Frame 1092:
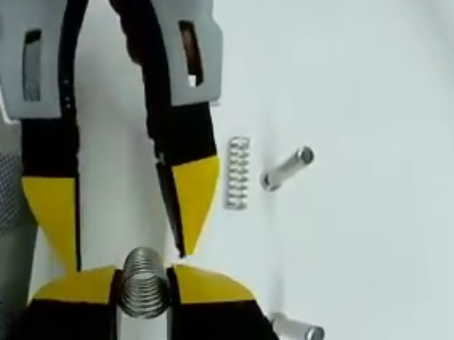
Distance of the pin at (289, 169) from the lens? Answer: I'd estimate 217 mm.
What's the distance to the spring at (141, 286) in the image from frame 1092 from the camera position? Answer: Approximately 114 mm.
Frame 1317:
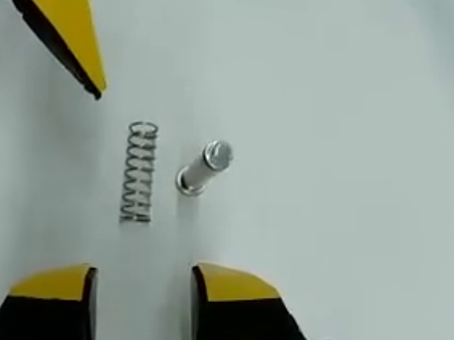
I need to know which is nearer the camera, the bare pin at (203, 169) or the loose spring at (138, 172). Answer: The bare pin is closer.
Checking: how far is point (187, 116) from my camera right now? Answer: About 194 mm from the camera.
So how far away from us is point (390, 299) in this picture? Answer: Around 208 mm.
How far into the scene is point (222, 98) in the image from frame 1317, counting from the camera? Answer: That's 203 mm.
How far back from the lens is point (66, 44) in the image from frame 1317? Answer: Maybe 98 mm.
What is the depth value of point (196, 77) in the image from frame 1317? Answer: I'd say 201 mm.
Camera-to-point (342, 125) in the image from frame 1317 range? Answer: It's about 225 mm away.
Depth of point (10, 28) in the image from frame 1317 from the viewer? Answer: Around 174 mm.
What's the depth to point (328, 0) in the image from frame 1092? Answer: Point (328, 0) in the image from frame 1092 sits about 343 mm away.
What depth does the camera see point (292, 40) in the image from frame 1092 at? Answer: Close to 308 mm.
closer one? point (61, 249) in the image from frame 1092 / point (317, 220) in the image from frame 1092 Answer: Point (61, 249) in the image from frame 1092 is nearer the lens.
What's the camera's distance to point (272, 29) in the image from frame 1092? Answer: 306 mm.
